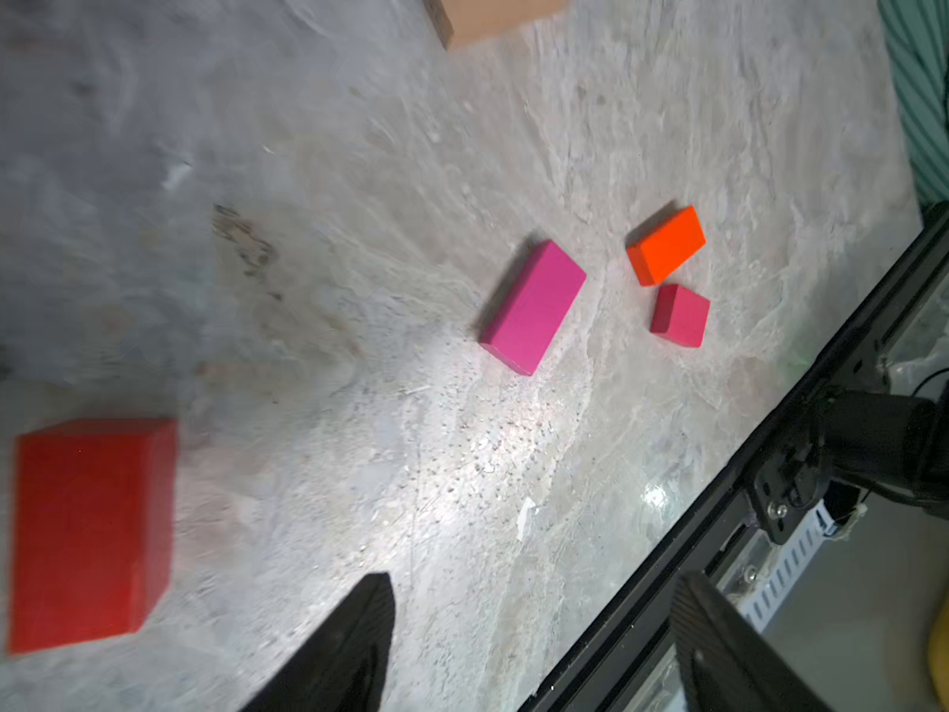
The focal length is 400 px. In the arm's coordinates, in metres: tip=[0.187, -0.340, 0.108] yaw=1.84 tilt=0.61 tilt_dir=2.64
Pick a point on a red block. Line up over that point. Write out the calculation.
Red block: pixel (88, 529)
Going straight down, the gripper lands at: (433, 465)
Gap right in the picture ~ -0.109 m
Gap up in the picture ~ 0.004 m
Picture right, in the arm's axes = (cos(yaw), sin(yaw)) = (cos(1.84), sin(1.84)) = (-0.266, 0.964)
Picture up, in the arm's axes = (-sin(yaw), cos(yaw)) = (-0.964, -0.266)
Move = gap right * picture right + gap up * picture up = -0.109 * (-0.266, 0.964) + 0.004 * (-0.964, -0.266) = (0.025, -0.106) m
Target = tip + move = (0.187, -0.340) + (0.025, -0.106) = (0.212, -0.446) m
Distance to move = sqrt(0.025**2 + (-0.106)**2) = 0.109 m
Lined up before moving (within 0.02 m)? 0.109 >= 0.02, so no
